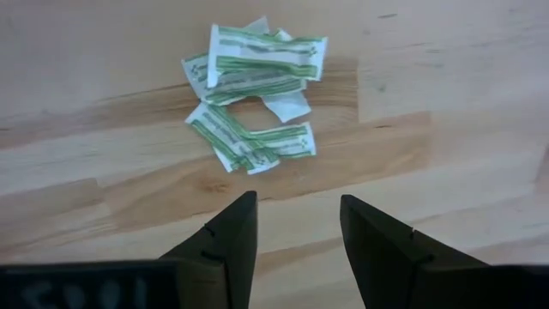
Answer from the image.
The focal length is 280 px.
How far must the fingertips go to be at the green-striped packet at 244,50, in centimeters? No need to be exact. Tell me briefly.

The distance from the fingertips to the green-striped packet at 244,50 is 8 cm.

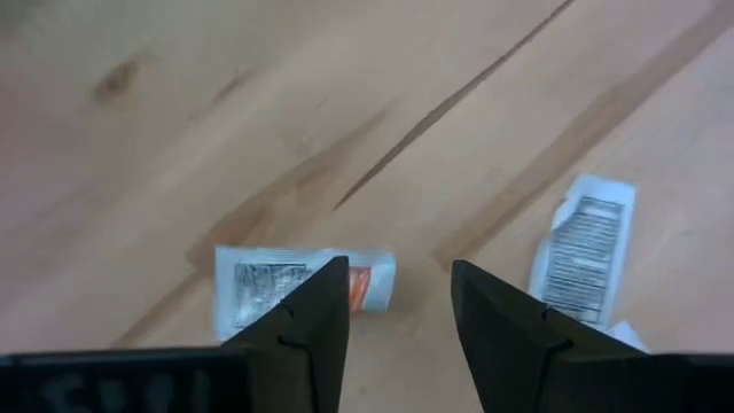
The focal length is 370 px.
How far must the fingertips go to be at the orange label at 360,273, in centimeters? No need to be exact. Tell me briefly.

The distance from the fingertips to the orange label at 360,273 is 2 cm.

